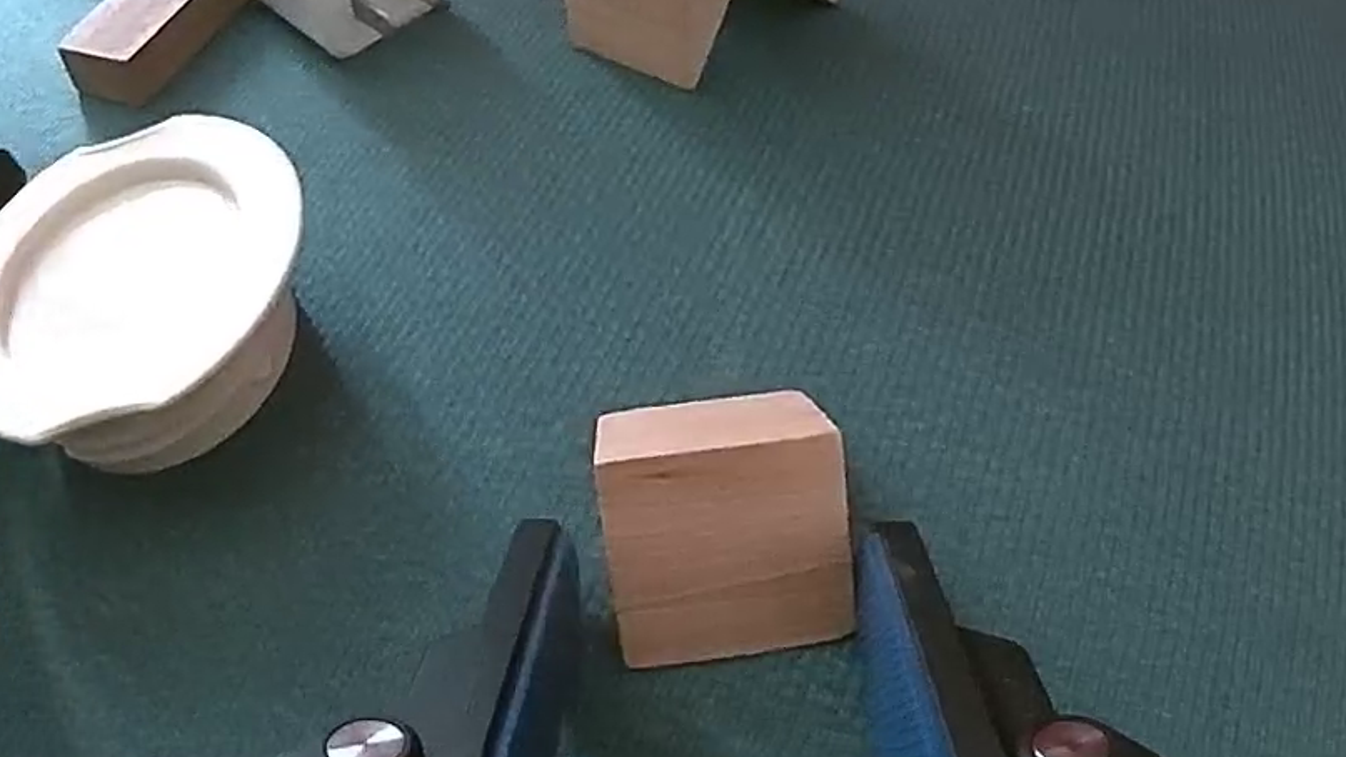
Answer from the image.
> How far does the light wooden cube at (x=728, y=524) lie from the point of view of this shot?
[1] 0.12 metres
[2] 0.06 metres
1
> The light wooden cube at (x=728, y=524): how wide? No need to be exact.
0.03 metres
